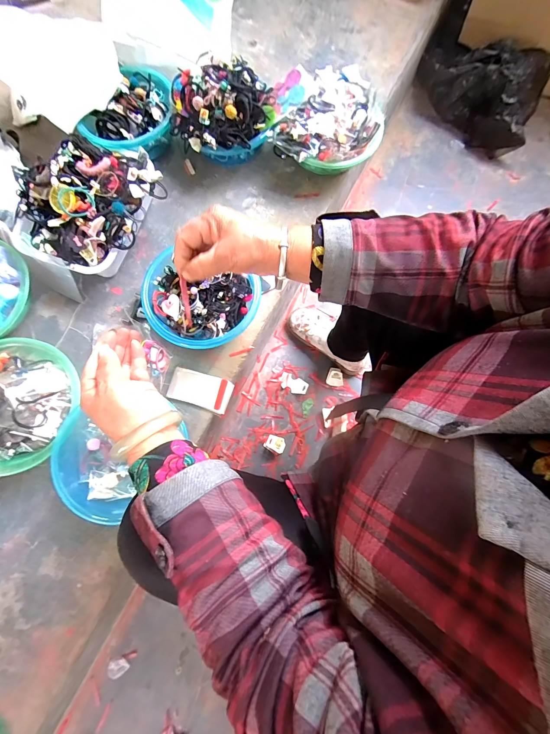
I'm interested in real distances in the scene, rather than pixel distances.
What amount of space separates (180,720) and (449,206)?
4.977 ft

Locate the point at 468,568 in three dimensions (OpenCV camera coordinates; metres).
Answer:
(0.098, 0.102, 0.152)

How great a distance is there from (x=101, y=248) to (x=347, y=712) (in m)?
0.706

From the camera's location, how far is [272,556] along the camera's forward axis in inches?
10.47

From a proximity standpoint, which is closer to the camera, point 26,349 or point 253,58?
point 26,349

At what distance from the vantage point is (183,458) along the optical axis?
11.26 inches

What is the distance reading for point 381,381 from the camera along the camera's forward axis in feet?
1.291

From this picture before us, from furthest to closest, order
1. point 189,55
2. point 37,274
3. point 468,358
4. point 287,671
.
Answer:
point 189,55, point 37,274, point 468,358, point 287,671

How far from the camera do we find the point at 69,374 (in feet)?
1.866

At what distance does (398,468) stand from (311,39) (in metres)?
1.169

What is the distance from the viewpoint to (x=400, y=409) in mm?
251

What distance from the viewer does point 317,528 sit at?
354 mm

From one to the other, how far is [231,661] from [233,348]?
1.593 feet

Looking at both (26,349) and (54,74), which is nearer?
(26,349)

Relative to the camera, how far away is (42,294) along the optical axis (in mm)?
650

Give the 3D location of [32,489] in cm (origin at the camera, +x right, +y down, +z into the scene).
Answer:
(-45.8, 23.1, 56.5)

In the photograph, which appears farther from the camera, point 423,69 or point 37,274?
point 423,69

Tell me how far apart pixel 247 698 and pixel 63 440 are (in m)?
0.481

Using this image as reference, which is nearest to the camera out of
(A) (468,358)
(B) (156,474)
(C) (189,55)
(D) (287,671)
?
(D) (287,671)

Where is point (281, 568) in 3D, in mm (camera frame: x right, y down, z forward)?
(6, 182, 270)

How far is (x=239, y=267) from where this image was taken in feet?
0.983

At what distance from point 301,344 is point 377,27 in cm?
93.1

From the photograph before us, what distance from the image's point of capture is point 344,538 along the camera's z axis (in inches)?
9.27
